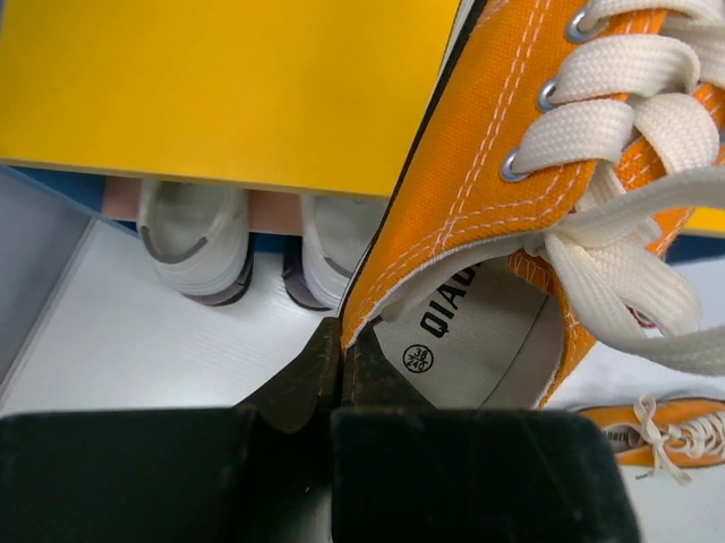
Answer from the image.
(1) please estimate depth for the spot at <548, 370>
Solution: 124 millimetres
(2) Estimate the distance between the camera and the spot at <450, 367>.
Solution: 142 millimetres
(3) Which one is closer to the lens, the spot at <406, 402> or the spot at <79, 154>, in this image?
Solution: The spot at <406, 402>
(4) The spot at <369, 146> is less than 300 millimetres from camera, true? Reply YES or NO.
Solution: YES
